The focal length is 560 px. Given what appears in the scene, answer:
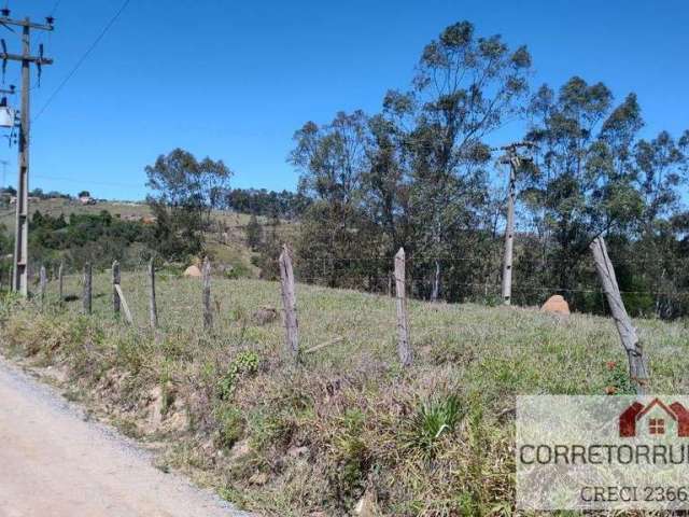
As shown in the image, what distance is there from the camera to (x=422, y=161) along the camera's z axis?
113 ft

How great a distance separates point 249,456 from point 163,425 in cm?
202

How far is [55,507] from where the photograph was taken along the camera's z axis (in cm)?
483

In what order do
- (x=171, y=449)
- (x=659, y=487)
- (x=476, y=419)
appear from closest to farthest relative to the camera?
(x=659, y=487) → (x=476, y=419) → (x=171, y=449)

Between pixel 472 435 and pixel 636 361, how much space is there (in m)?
1.63

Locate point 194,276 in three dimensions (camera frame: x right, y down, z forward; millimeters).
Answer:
(-8471, 1002, 31781)

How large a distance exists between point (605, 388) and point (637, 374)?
37cm

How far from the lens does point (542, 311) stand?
669 inches

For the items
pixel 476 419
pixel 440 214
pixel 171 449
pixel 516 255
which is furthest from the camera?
pixel 516 255

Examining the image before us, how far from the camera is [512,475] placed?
415cm

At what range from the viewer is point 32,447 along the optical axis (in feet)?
21.0

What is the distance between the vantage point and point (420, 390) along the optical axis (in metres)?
5.30

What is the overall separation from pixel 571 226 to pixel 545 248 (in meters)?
2.24

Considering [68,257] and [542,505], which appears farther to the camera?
[68,257]

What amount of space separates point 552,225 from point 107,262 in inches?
1306

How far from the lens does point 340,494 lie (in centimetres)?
509

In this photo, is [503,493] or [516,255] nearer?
[503,493]

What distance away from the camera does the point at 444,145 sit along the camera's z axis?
1342 inches

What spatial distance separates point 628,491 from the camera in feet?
12.7

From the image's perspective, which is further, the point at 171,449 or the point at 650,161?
the point at 650,161

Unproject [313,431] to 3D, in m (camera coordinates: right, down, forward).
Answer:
(-0.31, 1.72, 5.60)

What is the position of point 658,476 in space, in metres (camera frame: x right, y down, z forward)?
(2.18, 1.51, 3.91)

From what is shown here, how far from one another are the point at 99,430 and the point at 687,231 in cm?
3874
